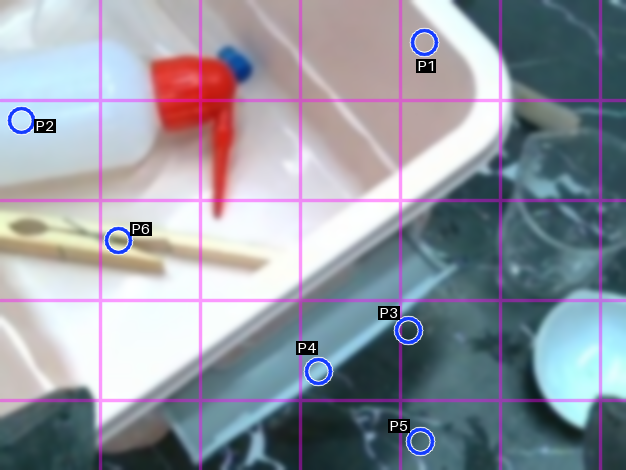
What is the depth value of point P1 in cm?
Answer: 29.5 cm
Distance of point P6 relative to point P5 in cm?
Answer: 17.3 cm
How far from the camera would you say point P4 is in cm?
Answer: 24.9 cm
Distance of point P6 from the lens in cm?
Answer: 40.4 cm
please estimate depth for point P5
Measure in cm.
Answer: 37.2 cm
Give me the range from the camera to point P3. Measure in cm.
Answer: 39.3 cm
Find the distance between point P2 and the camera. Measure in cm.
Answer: 38.7 cm
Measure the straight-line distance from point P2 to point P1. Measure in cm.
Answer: 19.5 cm
